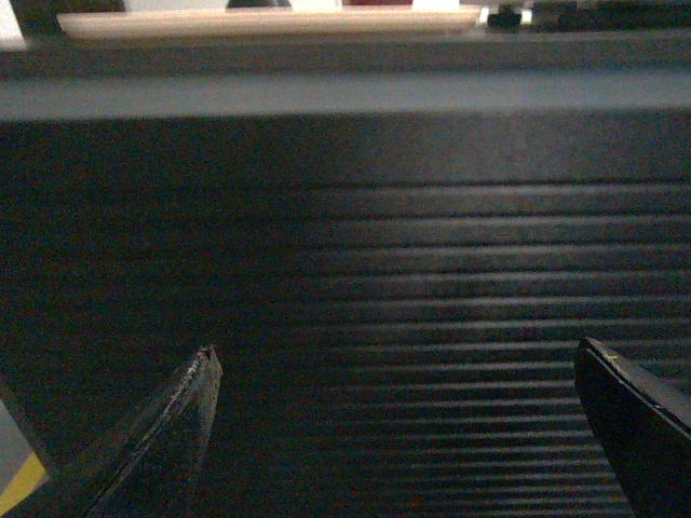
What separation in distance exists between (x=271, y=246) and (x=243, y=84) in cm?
10.5

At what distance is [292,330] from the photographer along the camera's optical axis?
1.110 ft

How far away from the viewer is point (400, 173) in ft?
0.92

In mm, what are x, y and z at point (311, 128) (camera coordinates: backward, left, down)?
(-263, 26, -85)

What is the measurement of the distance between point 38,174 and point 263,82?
0.515 ft

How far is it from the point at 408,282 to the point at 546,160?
0.12m

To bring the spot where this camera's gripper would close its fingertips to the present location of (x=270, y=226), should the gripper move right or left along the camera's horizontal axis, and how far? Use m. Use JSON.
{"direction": "left", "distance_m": 0.066}

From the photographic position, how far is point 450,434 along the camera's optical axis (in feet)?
1.29

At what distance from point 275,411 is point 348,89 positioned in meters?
0.27

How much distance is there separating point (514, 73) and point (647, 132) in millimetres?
89

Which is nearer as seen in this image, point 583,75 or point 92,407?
point 583,75

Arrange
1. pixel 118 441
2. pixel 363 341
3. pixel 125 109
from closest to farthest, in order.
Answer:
1. pixel 118 441
2. pixel 125 109
3. pixel 363 341

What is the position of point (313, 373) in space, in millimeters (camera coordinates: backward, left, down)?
(-357, 34, 86)

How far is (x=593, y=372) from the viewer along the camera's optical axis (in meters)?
0.09

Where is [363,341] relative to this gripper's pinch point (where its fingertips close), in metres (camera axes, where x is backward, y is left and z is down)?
(-0.243, 0.002, 0.034)

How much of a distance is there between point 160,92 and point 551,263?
28.3 cm

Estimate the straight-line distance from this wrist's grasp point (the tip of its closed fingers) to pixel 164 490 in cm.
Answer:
5.1

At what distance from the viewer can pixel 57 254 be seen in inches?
11.96

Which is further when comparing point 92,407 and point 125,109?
point 92,407

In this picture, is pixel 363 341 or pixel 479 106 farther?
pixel 363 341

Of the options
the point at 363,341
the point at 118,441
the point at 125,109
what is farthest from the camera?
the point at 363,341

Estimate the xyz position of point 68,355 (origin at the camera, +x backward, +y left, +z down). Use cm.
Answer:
(-34.6, 22.8, 6.9)

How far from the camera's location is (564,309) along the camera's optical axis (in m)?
0.33

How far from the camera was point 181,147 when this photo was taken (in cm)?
26.7

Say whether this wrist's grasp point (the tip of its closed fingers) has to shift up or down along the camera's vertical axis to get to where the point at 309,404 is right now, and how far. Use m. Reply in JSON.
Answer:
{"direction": "down", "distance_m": 0.092}

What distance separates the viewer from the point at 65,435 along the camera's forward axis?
1.258ft

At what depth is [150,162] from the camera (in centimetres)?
27.3
